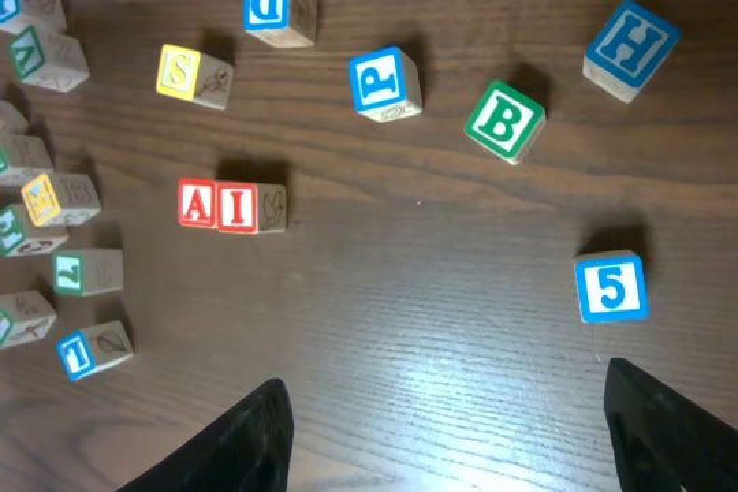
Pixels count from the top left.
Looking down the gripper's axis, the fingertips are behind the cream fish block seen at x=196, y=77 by 213 millimeters.
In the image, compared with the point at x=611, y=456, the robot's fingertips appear higher.
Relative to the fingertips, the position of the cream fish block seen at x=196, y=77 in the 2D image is higher.
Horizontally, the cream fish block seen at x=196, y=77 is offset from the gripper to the left.
